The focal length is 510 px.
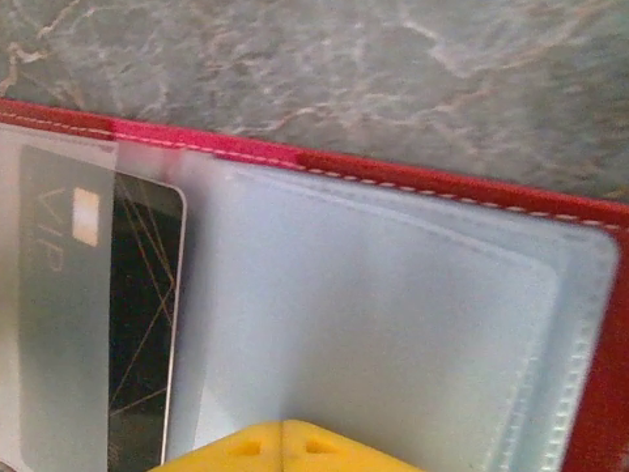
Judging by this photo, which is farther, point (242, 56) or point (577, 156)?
point (242, 56)

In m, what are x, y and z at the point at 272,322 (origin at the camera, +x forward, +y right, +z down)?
(0.091, -0.008, 0.016)

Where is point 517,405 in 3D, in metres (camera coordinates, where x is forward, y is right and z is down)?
(0.073, 0.029, 0.024)

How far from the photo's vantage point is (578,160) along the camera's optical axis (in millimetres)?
68

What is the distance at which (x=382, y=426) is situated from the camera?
0.084 meters

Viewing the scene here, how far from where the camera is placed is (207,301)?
0.321ft

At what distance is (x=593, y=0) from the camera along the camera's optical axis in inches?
2.55

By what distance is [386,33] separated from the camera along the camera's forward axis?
0.077m

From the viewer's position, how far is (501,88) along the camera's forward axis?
7.1 centimetres

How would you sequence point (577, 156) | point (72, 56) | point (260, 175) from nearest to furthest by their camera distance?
1. point (577, 156)
2. point (260, 175)
3. point (72, 56)

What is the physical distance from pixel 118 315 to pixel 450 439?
0.242 feet

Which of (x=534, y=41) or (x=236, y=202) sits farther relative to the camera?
(x=236, y=202)

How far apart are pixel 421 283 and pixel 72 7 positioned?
3.65 inches

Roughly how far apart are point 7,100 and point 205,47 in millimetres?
64

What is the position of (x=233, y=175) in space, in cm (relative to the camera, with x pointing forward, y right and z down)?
(9.1, -1.5, -1.1)

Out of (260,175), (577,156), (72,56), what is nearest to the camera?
(577,156)

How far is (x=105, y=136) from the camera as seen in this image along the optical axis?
10.6 centimetres

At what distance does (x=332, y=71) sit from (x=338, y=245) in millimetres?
28

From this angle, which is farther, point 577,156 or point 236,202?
point 236,202

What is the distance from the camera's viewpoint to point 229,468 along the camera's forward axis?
7.1cm

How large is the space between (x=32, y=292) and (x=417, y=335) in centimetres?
10.1

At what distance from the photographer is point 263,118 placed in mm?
90
